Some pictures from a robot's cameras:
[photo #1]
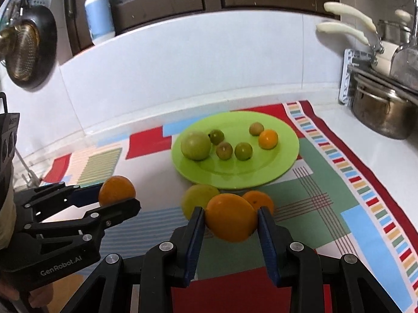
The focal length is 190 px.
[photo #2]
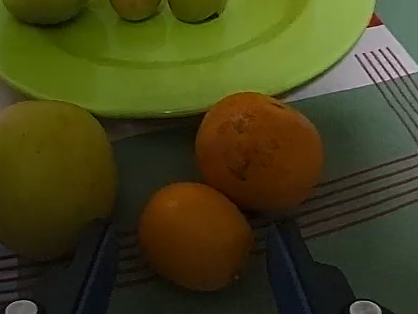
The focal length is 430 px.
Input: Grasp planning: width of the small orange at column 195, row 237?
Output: Roughly 3.4 centimeters.
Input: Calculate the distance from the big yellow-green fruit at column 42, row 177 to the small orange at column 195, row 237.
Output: That's roughly 4.6 centimeters.
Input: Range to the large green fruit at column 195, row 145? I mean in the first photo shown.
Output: The large green fruit at column 195, row 145 sits about 28.6 centimeters away.
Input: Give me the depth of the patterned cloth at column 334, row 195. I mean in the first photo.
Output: Its depth is about 23.1 centimeters.
